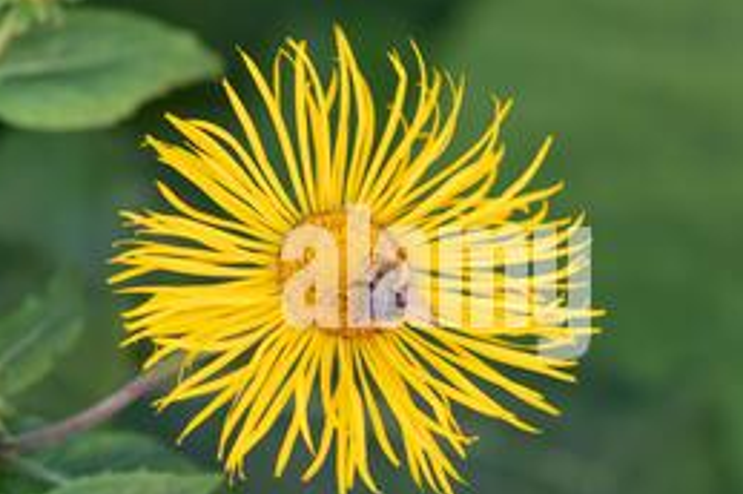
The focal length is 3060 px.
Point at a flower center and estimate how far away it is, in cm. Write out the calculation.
Position in the image: (342, 274)
Edge pixels: (285, 242), (405, 305)
Apparent size = √((405 - 285)² + (305 - 242)²) = 136 px
Physical size ≈ 2.1 cm
Distance = focal length × physical size / apparent size = 3060 × 2.1 / 136 = 47.2 cm
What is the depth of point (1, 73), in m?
0.496
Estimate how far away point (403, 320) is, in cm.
46.5
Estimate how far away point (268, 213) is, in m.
0.468
